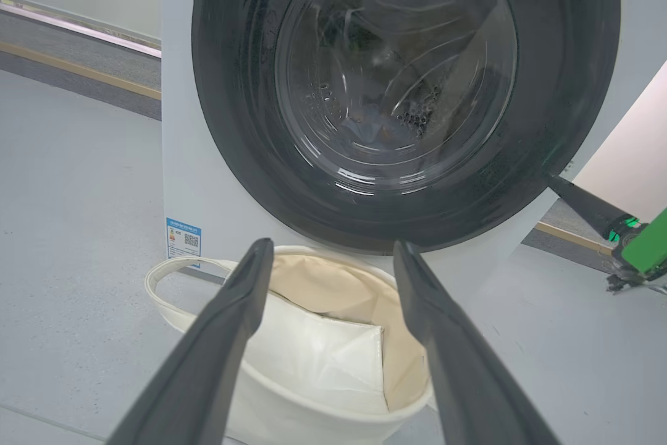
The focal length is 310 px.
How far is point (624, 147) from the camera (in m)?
1.33
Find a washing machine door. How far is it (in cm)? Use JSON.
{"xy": [543, 92], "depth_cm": 34.4}
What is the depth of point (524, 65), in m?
0.34
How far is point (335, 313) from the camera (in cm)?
57.5
